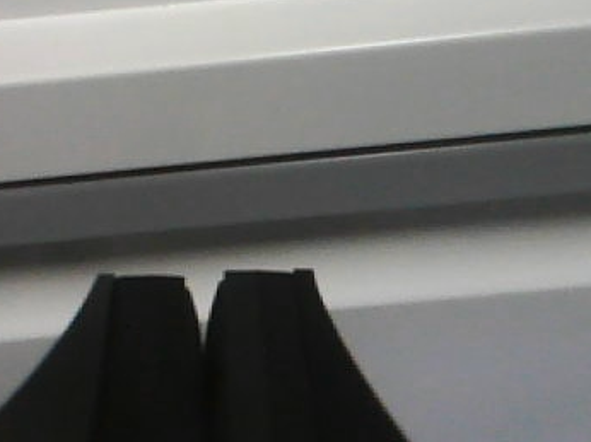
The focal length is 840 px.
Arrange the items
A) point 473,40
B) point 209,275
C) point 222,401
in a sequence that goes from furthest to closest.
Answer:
point 209,275 → point 473,40 → point 222,401

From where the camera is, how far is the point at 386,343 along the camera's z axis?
8.89 inches

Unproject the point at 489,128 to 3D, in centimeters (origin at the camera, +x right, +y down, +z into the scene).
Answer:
(4.2, -2.0, 18.9)

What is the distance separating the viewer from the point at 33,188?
0.603 feet

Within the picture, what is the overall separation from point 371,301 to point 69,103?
0.309 ft

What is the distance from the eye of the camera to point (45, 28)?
174 mm

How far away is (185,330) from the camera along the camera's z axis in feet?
0.32

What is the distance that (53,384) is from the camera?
0.09 m

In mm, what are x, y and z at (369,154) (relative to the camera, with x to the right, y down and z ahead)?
(16, -15, 190)

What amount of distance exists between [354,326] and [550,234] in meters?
0.05

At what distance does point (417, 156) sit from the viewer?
0.19 meters

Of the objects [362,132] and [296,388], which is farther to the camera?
[362,132]

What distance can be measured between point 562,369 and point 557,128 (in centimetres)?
7.4

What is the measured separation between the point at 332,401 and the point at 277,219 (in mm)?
107

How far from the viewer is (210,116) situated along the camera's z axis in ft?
0.57

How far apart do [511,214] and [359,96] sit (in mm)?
58

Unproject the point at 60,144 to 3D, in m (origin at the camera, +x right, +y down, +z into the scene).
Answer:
(-0.050, -0.016, 0.175)

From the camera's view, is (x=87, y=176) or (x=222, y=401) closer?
(x=222, y=401)

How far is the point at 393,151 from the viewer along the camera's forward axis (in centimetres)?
19.1

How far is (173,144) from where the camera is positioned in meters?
0.18

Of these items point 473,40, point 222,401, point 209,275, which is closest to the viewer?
point 222,401

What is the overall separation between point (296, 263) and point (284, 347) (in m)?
0.12
